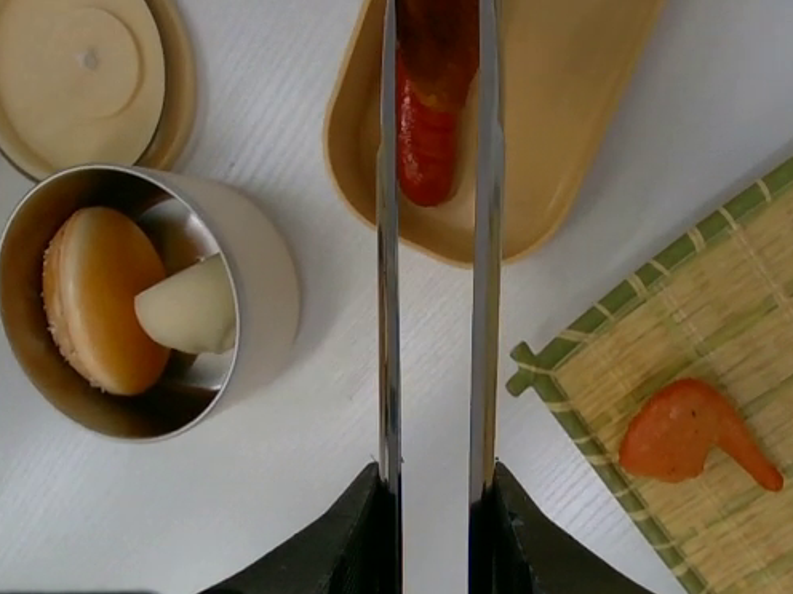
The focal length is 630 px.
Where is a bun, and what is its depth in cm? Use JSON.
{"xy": [103, 261], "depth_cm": 26.7}
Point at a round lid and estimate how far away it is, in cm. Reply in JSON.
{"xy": [66, 69], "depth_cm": 28.9}
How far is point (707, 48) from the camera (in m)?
0.24
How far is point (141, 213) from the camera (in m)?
0.30
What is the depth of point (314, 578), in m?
0.08
